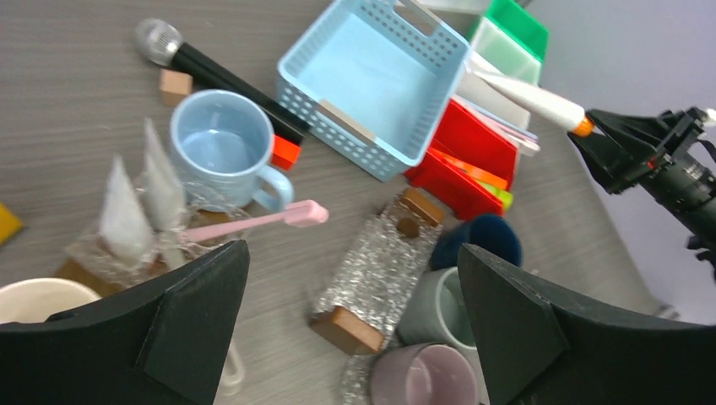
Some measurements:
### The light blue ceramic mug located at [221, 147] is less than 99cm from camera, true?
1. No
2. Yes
2.

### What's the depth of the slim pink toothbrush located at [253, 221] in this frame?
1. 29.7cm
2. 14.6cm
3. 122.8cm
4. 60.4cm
1.

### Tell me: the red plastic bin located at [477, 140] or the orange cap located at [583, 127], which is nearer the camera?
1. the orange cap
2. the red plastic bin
1.

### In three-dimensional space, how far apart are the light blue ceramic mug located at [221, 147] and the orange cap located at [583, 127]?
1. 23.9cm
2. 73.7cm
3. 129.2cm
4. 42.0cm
4.

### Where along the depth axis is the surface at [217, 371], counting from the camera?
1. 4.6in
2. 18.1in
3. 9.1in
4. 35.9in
1.

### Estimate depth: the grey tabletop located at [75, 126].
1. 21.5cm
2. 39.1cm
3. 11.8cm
2.

